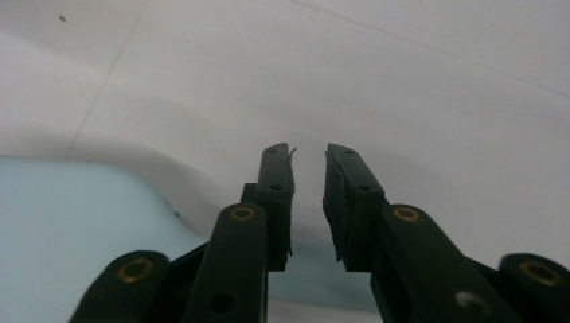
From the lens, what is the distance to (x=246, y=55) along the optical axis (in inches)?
6.04

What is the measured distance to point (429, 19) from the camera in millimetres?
155

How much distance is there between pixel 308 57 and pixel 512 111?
107mm

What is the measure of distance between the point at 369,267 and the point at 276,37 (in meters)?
0.12

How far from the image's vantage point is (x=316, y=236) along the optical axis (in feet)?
0.46

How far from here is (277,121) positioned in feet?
0.49

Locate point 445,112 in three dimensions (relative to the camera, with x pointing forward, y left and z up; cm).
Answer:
(14.8, -8.2, 2.5)

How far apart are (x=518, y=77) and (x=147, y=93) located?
19.2cm

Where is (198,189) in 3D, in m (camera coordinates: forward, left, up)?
(0.144, 0.042, -0.014)

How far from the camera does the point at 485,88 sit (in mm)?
149

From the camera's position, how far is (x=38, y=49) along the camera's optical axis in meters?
0.15

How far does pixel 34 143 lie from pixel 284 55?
136 mm

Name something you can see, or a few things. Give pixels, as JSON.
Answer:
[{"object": "brush", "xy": [81, 222]}]

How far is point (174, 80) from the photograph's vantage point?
15.2cm

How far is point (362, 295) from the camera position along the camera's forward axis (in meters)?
0.12
